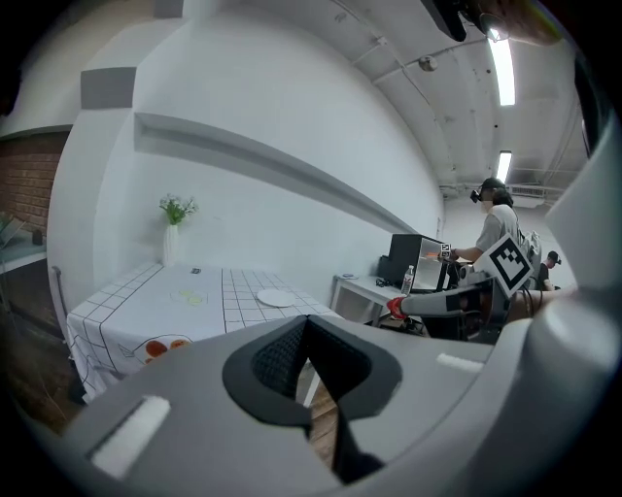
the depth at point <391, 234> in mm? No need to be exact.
About 1607 mm
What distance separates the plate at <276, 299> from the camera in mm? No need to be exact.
About 532 mm
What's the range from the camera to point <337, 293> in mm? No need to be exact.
About 1172 mm
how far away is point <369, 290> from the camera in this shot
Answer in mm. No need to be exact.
About 935 mm
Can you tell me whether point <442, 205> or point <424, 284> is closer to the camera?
Point <424, 284>
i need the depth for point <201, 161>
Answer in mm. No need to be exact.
About 591 mm
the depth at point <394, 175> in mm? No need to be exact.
About 1351 mm
